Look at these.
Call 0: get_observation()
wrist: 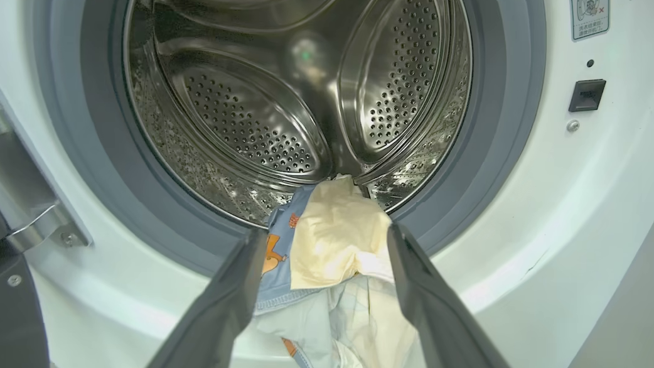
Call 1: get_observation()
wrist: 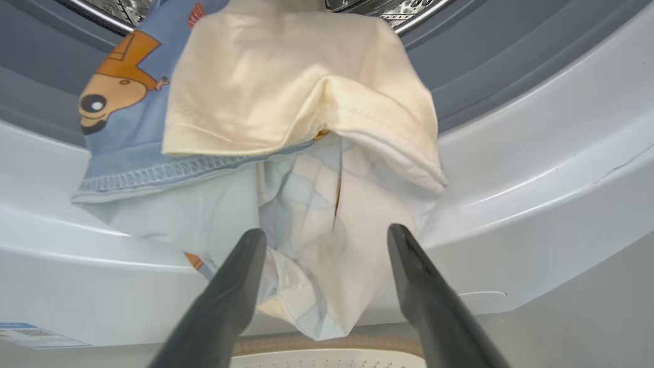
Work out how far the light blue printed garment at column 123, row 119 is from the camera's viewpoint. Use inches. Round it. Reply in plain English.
The distance from the camera to the light blue printed garment at column 123, row 119 is 4 inches.

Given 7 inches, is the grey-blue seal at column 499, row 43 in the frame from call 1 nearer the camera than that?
yep

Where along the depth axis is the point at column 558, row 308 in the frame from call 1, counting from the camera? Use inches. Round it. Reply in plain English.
The depth of the point at column 558, row 308 in the frame from call 1 is 16 inches.

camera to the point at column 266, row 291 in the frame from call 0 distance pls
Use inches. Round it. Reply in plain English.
Looking through the camera, the point at column 266, row 291 in the frame from call 0 is about 10 inches away.

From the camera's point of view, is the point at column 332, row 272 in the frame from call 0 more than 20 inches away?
nope

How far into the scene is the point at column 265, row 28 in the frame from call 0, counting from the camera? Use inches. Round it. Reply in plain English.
The estimated depth of the point at column 265, row 28 in the frame from call 0 from the camera is 19 inches.

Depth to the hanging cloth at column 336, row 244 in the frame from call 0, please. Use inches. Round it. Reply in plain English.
The depth of the hanging cloth at column 336, row 244 in the frame from call 0 is 10 inches.

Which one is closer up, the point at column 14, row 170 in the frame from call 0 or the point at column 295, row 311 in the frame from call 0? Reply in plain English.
Between the point at column 14, row 170 in the frame from call 0 and the point at column 295, row 311 in the frame from call 0, the one closer to the camera is the point at column 14, row 170 in the frame from call 0.

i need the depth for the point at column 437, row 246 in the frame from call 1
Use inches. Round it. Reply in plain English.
The point at column 437, row 246 in the frame from call 1 sits 7 inches from the camera.

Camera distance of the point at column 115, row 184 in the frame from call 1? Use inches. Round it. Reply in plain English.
The point at column 115, row 184 in the frame from call 1 lies at roughly 4 inches from the camera.

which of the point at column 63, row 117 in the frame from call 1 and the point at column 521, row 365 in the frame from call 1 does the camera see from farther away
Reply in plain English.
Comparing the point at column 521, row 365 in the frame from call 1 and the point at column 63, row 117 in the frame from call 1, the more distant object is the point at column 521, row 365 in the frame from call 1.

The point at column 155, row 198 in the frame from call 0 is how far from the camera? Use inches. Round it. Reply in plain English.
From where the picture was taken, the point at column 155, row 198 in the frame from call 0 is about 10 inches away.

